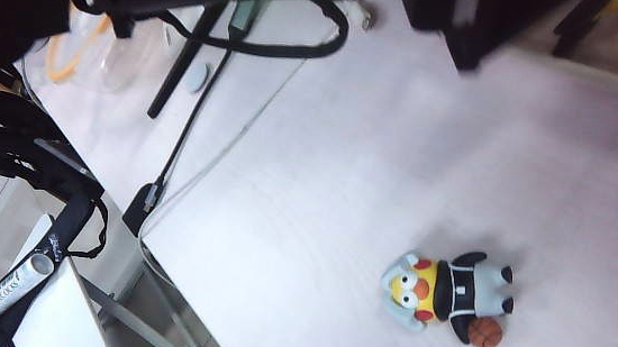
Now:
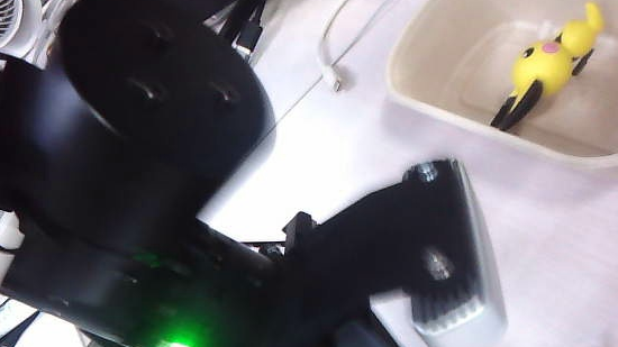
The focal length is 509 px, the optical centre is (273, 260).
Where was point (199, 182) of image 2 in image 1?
moved
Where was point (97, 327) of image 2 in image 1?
moved
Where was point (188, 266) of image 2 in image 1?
moved
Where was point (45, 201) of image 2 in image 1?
moved
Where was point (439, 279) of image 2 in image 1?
moved
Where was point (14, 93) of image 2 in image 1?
moved
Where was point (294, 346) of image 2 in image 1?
moved
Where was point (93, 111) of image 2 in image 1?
moved
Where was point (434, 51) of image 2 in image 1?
out of view
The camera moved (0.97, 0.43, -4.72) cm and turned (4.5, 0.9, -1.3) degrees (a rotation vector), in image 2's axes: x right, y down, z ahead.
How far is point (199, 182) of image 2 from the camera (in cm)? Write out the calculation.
In image 1: it moved, so can't triangulate
Estimated depth ≈ 12.6 cm
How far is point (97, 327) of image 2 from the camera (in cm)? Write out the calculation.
In image 1: it moved, so can't triangulate
Estimated depth ≈ 15.8 cm
